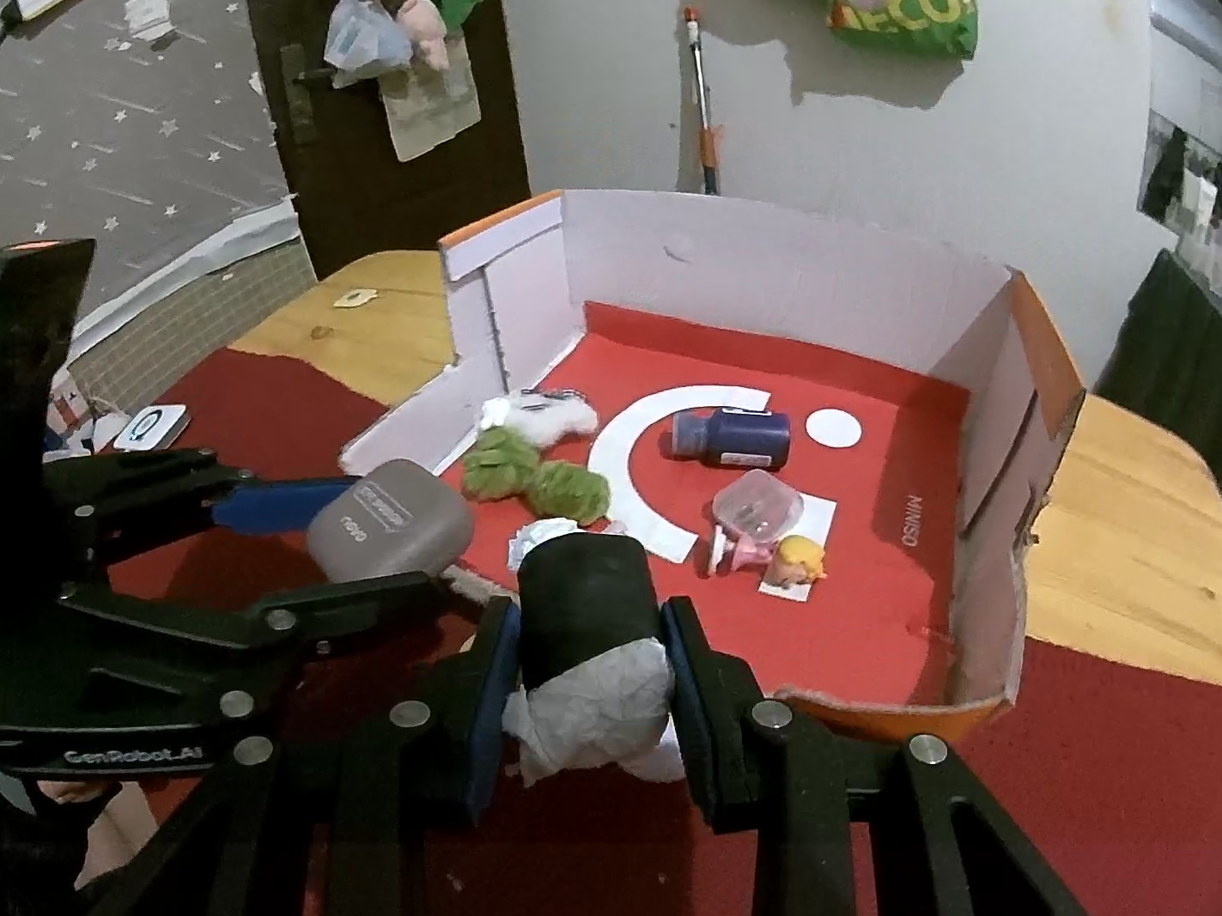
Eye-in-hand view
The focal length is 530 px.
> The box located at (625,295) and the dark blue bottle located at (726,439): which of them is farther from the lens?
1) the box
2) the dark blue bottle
1
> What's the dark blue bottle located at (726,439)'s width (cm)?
2.7 cm
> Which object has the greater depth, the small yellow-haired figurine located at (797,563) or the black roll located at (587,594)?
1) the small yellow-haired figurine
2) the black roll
1
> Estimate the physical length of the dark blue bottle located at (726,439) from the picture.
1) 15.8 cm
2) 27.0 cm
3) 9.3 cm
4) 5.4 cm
4
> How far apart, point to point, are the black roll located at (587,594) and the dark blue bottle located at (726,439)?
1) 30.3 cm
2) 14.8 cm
2
